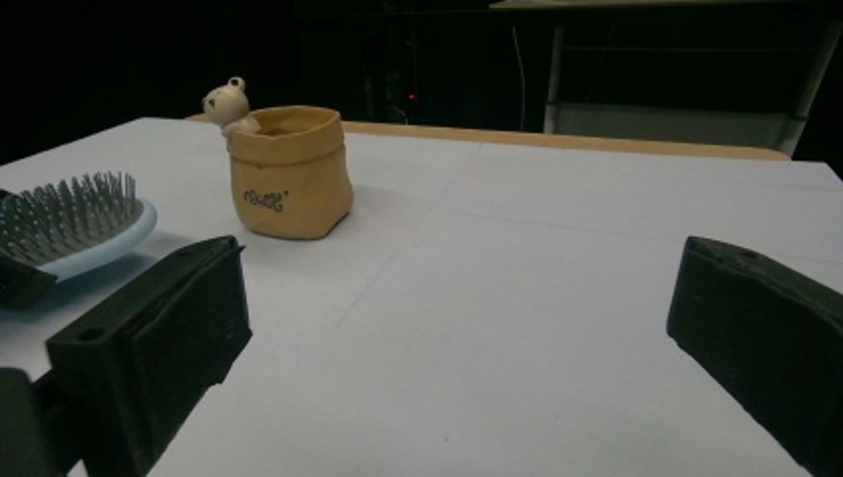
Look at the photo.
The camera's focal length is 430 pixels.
Question: If the brush at column 74, row 223 slid into the pale figurine at column 227, row 102, which way would the pale figurine at column 227, row 102 get knocked from the camera's view, left or right?
Answer: Right

Question: Someone named the side of the brush at column 74, row 223 that the pale figurine at column 227, row 102 is on and got it right. Which side did they name, right or left?
Answer: Right

